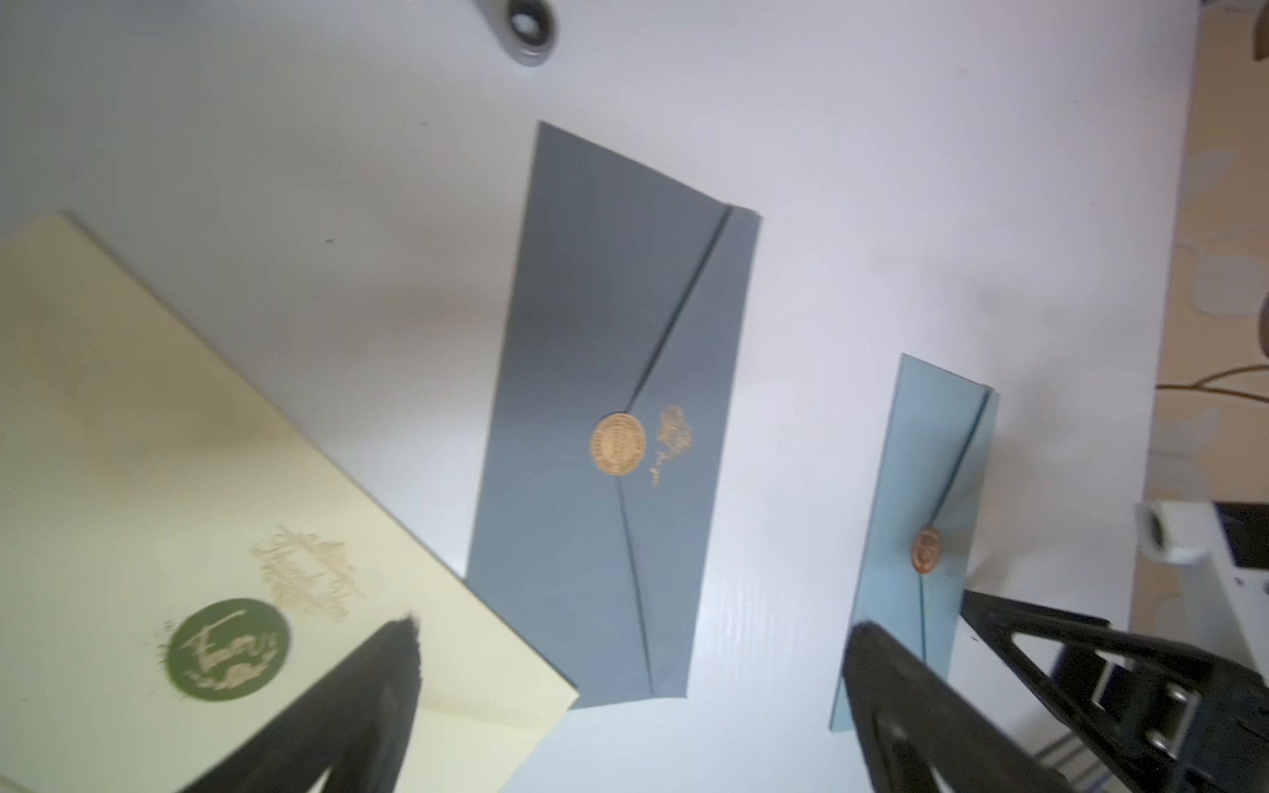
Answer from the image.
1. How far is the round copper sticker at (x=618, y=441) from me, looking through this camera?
The round copper sticker at (x=618, y=441) sits about 19 cm away.
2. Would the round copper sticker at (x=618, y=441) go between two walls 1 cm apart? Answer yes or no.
no
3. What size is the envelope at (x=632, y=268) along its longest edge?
About 21 cm, I think.
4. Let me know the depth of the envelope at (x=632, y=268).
It's 19 cm away.
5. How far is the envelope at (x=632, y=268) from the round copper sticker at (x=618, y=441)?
My estimate is 7 cm.
